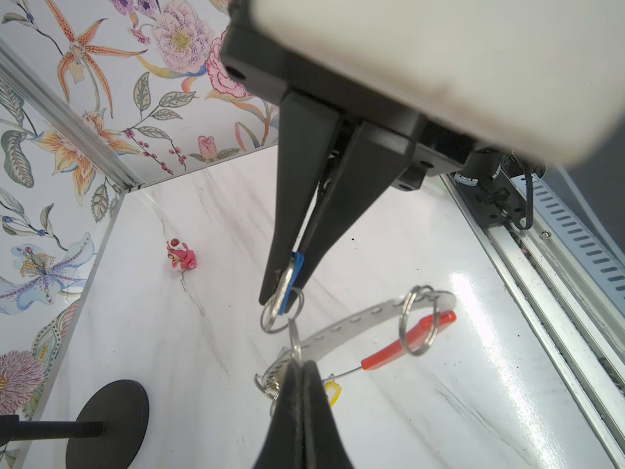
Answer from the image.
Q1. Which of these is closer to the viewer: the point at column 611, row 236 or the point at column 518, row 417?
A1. point at column 518, row 417

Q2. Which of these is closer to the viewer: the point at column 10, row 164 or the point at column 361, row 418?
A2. point at column 361, row 418

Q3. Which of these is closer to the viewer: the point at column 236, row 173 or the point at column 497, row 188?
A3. point at column 497, row 188

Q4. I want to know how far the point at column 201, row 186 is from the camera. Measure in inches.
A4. 23.8

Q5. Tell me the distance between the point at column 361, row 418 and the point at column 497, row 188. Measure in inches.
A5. 14.3

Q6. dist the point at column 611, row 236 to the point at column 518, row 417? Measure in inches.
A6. 10.0

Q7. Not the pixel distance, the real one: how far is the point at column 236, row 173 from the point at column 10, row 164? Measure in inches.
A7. 16.4

